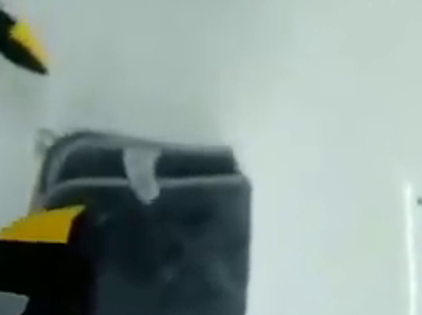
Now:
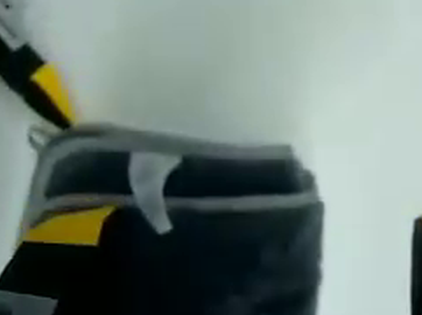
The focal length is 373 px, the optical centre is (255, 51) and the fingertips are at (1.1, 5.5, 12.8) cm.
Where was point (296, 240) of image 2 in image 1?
[231, 207]
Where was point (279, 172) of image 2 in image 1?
[223, 163]
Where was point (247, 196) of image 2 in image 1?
[198, 176]
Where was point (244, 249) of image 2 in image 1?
[194, 213]
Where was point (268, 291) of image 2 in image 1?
[211, 245]
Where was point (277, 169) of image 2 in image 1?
[222, 161]
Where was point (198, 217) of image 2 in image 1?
[164, 190]
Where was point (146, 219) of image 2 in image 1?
[134, 193]
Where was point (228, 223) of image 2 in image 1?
[184, 194]
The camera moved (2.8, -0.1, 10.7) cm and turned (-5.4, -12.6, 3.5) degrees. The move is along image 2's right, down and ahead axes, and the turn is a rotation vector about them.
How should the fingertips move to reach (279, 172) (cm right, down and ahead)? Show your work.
In image 1: (223, 163)
Lens distortion: small
Corrected for the turn = (223, 163) rotated by (5.4, 12.6, -3.5) degrees = (311, 125)
Parallax in y = 125 - 172 = -47 px
Pixels from centre = 125 - 51 = 74 px
Depth = (focal length * move down - pixels from centre * move ahead) / parallax = (373 * (-0.1) - 74 * 10.7) / (-47) = (-37.3 - 791.8) / (-47) = -829.1 / (-47) = 17.6 cm
Right of the camera: about 1.2 cm
Down from the camera: about 5.9 cm
From the fingertips = (right, down, depth) - fingertips = (1.2, 5.9, 17.6) - (1.1, 5.5, 12.8) = (0.1, 0.4, 4.8) cm
Between the fingers? no
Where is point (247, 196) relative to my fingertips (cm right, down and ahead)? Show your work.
In image 1: (198, 176)
Lens distortion: small
Corrected for the turn = (198, 176) rotated by (5.4, 12.6, -3.5) degrees = (287, 138)
Parallax in y = 138 - 196 = -58 px
Pixels from centre = 138 - 51 = 87 px
Depth = (focal length * move down - pixels from centre * move ahead) / parallax = (373 * (-0.1) - 87 * 10.7) / (-58) = (-37.3 - 930.9) / (-58) = -968.2 / (-58) = 16.7 cm
Right of the camera: about -0.3 cm
Down from the camera: about 6.9 cm
From the fingertips = (right, down, depth) - fingertips = (-0.3, 6.9, 16.7) - (1.1, 5.5, 12.8) = (-1.4, 1.4, 3.9) cm
Between the fingers? no
